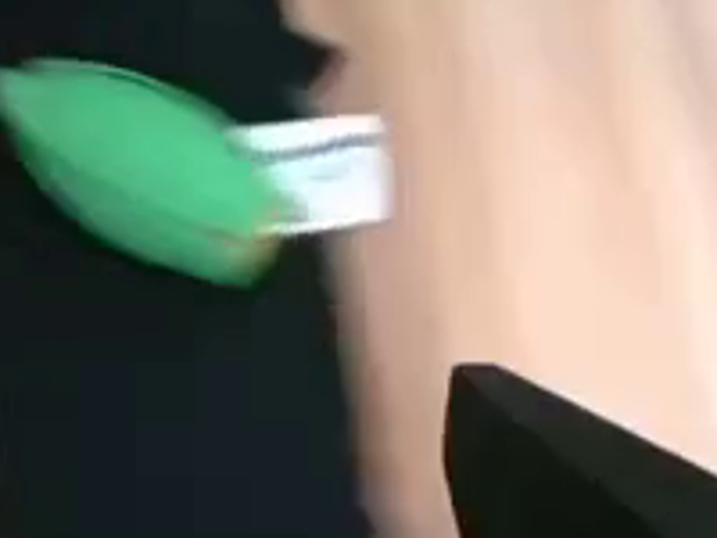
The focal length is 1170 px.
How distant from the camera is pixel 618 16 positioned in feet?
1.468

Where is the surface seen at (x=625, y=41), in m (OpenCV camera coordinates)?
(0.094, -0.083, 0.446)

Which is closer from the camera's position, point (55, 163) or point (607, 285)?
point (55, 163)

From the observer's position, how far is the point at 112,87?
0.332m

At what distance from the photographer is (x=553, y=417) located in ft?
0.326

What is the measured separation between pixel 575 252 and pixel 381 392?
8.7 centimetres

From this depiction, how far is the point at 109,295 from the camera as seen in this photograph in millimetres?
350

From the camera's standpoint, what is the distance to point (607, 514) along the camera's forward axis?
8.5cm

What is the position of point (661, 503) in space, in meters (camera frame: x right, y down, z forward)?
(0.019, 0.015, 0.084)

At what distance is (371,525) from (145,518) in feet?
0.229

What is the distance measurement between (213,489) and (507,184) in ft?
0.483

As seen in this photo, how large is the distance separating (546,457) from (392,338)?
29.4cm

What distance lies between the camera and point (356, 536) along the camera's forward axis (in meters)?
0.362

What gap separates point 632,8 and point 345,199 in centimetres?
14.2

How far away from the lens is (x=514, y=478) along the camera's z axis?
98 mm

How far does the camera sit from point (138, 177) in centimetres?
32.5

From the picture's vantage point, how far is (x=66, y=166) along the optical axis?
1.065 feet

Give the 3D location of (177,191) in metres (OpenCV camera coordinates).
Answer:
(-0.051, -0.022, 0.327)

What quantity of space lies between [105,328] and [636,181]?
7.75 inches

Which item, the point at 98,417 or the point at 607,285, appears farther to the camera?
the point at 607,285
